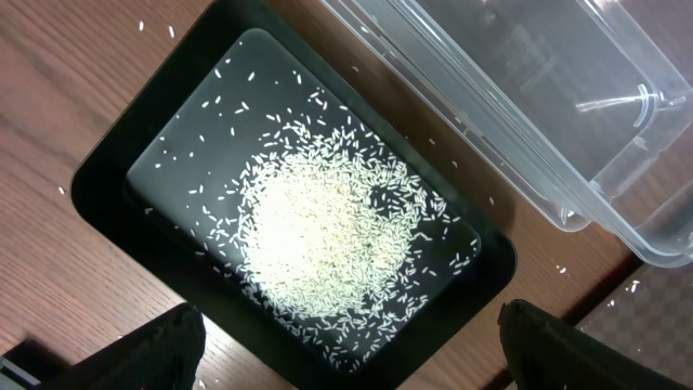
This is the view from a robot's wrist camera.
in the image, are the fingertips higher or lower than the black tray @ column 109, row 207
lower
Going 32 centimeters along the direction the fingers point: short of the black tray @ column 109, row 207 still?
no
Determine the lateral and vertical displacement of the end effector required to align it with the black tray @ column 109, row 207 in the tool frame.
17.7 centimeters left and 4.9 centimeters down
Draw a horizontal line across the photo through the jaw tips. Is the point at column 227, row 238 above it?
yes
